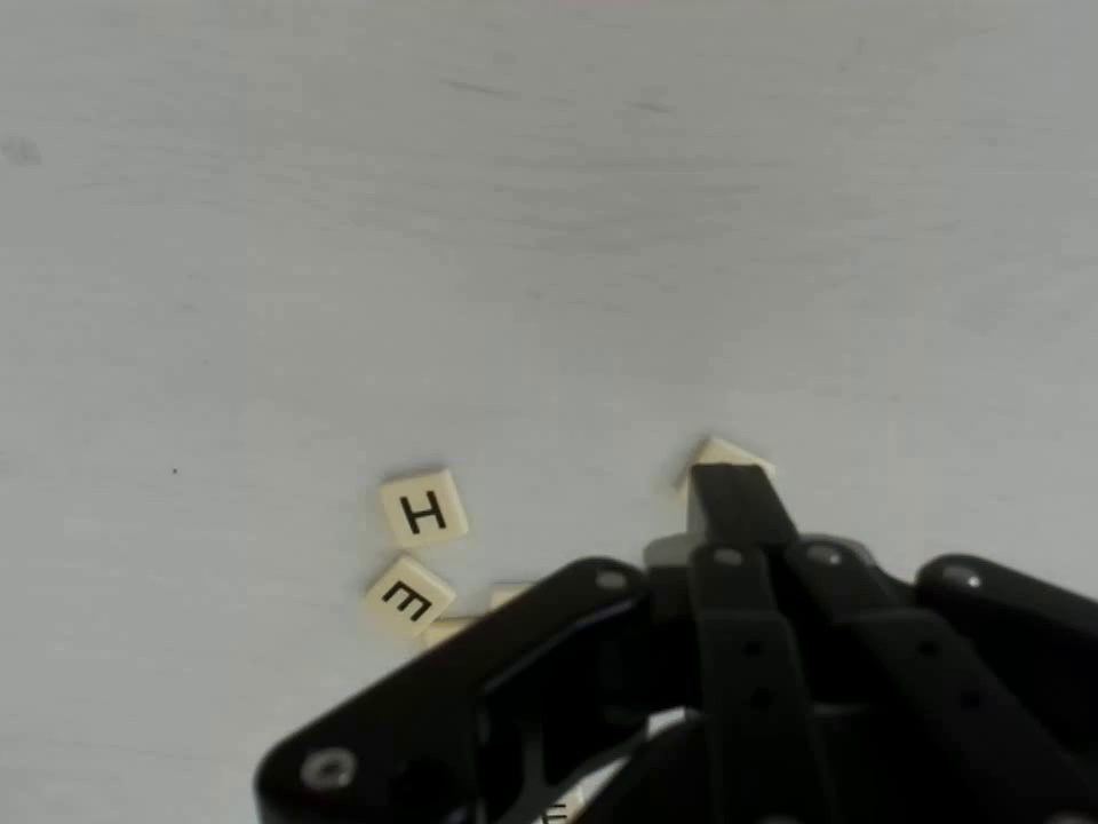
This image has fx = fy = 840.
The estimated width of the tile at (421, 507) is 2 cm.
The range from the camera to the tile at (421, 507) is 21 cm.
